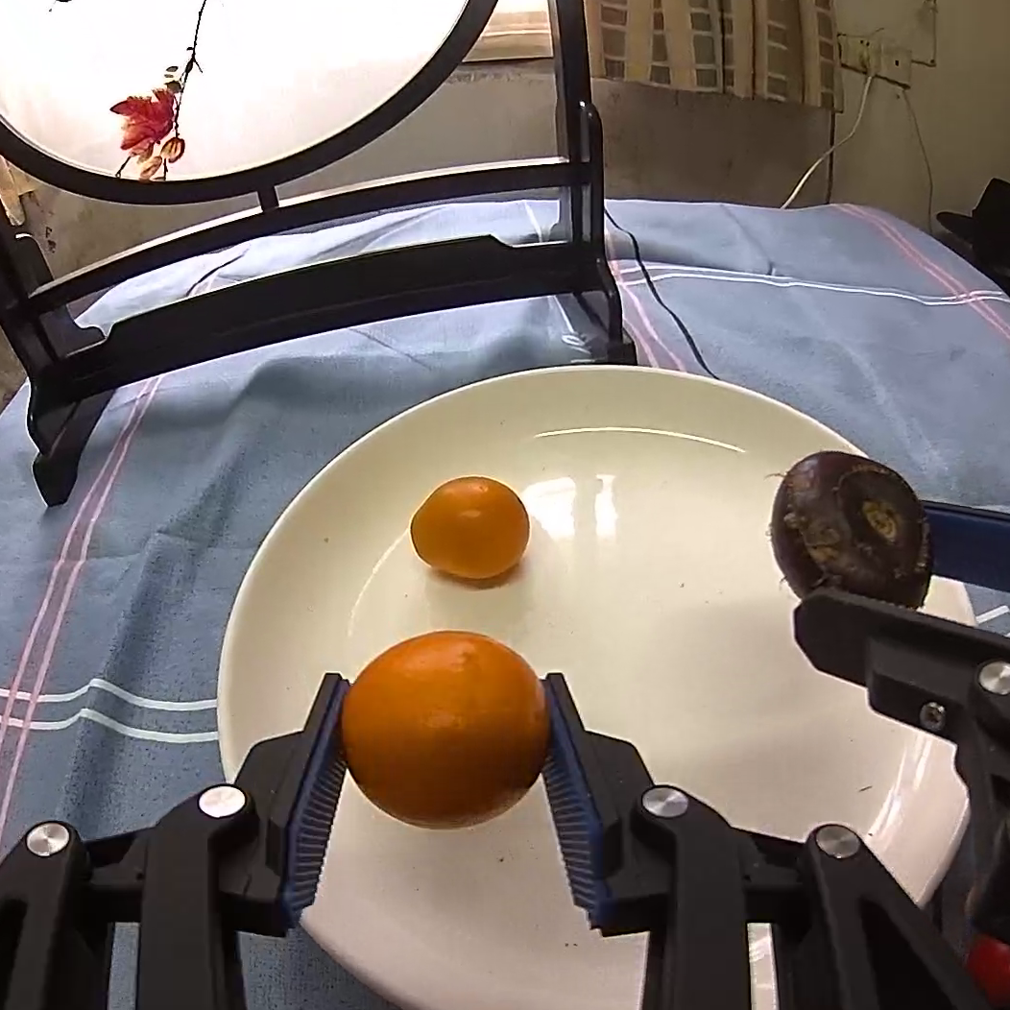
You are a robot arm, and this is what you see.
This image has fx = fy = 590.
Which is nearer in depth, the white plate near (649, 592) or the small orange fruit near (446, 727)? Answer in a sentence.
The nearer one is the small orange fruit.
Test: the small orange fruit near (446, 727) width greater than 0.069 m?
no
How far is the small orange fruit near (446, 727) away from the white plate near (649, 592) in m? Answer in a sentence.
I get 0.134 m.
